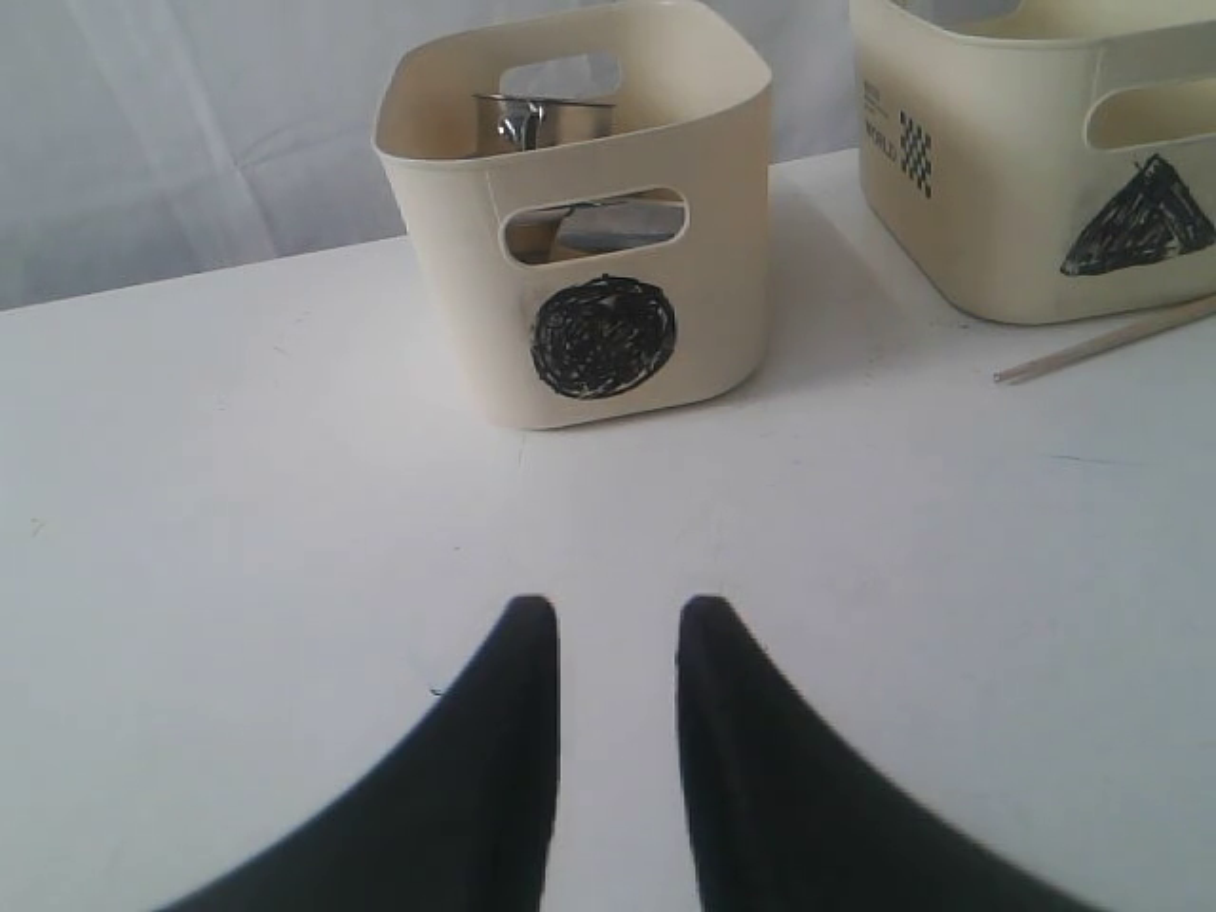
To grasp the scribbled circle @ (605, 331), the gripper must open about 6.8cm.
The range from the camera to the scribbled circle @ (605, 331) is 43.3cm.
